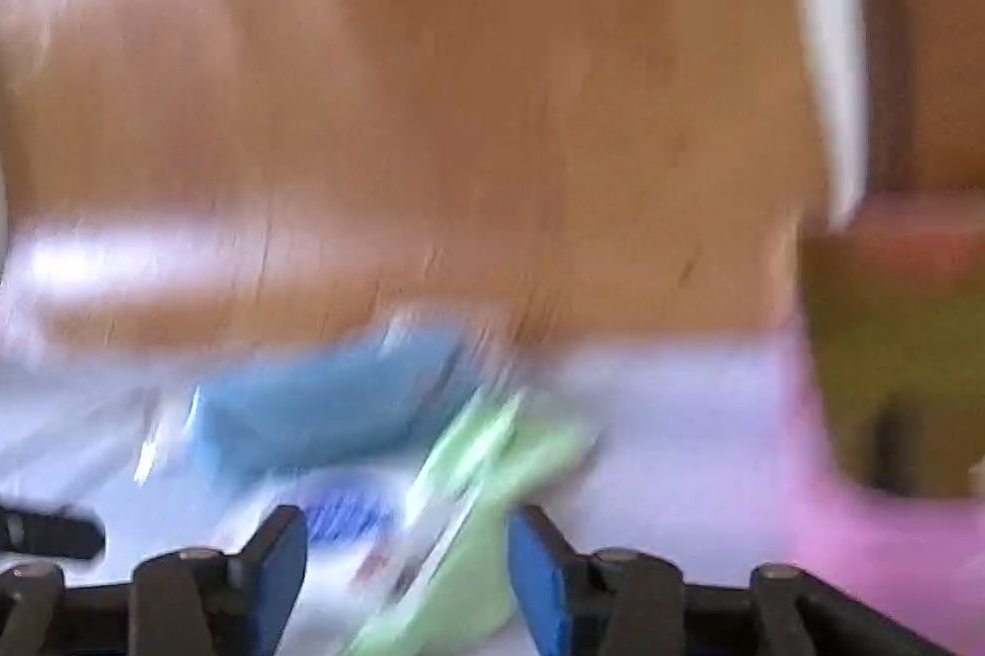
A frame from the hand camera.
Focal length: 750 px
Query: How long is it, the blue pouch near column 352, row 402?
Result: Estimated 143 mm.
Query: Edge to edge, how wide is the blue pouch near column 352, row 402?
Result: I'd say 55 mm.
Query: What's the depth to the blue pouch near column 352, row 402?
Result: Its depth is about 345 mm.
